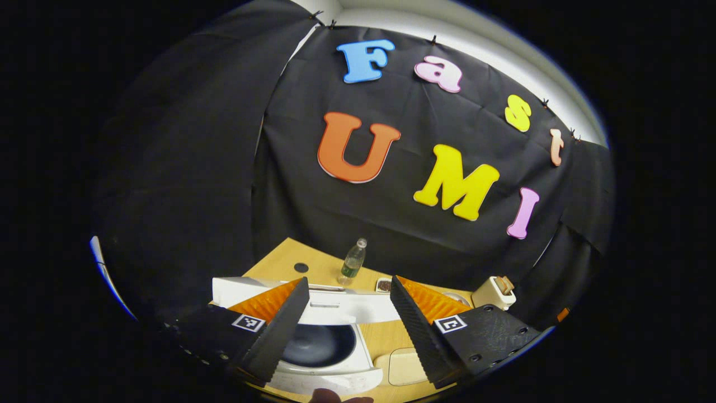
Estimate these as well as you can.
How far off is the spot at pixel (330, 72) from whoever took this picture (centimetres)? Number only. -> 59.3
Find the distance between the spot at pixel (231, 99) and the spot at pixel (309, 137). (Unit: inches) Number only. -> 15.1
